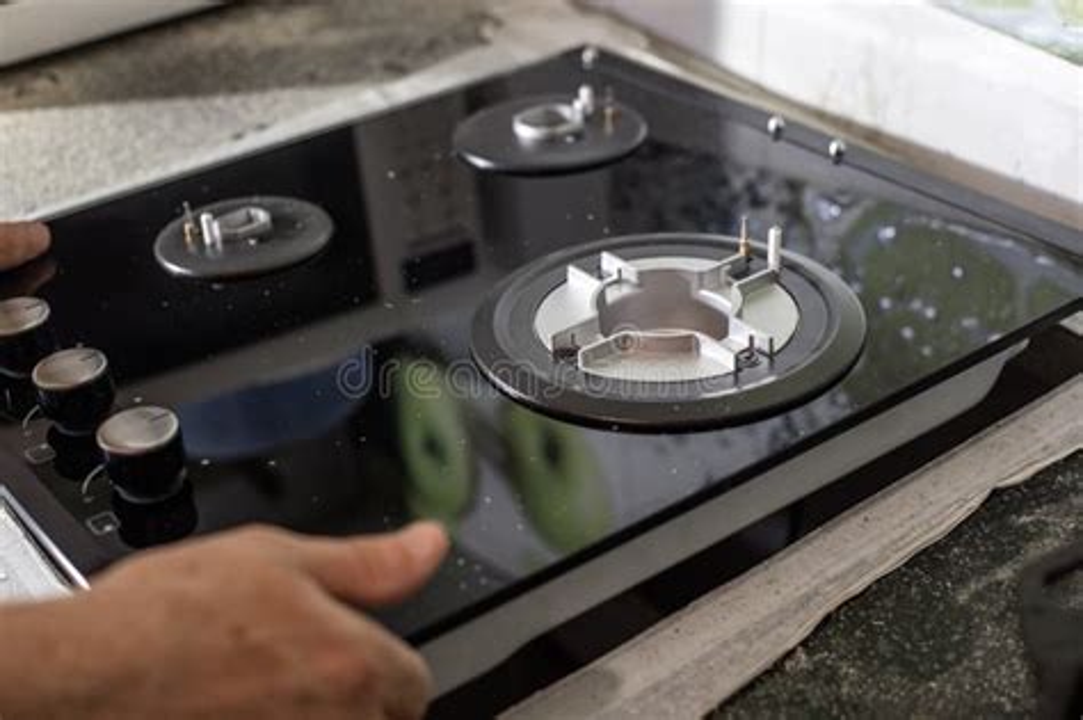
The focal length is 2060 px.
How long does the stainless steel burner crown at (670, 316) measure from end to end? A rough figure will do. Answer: The object referred to as the stainless steel burner crown at (670, 316) is roughly 123mm long.
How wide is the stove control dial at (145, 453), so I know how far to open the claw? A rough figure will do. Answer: The true width of the stove control dial at (145, 453) is 42mm.
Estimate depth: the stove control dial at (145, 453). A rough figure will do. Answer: Along the camera's viewing axis, the stove control dial at (145, 453) is 875mm out.
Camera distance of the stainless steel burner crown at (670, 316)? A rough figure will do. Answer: By my estimate, the stainless steel burner crown at (670, 316) is 995mm from the camera.
